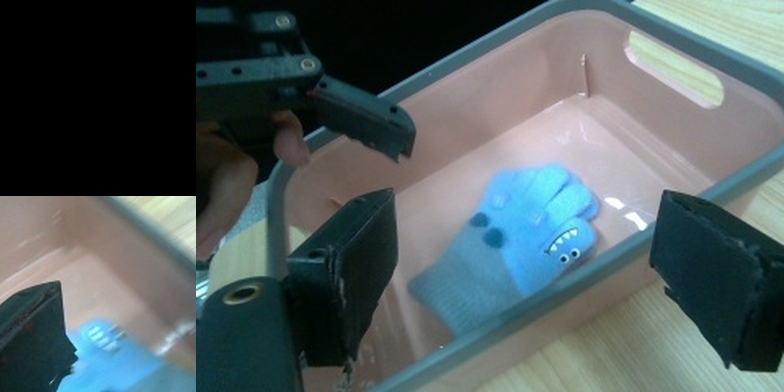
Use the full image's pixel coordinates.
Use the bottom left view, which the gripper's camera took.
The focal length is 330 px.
lens-to-spot at pixel column 84, row 210 distance (metres): 0.235
camera depth of the spot at pixel column 127, row 372 (metres): 0.195
nearest pick (the spot at pixel column 58, row 363, the spot at pixel column 187, row 213): spot at pixel column 58, row 363
the spot at pixel column 94, row 294 camera distance (metres): 0.262
closer one (the spot at pixel column 54, row 334, the spot at pixel column 141, row 206): spot at pixel column 54, row 334
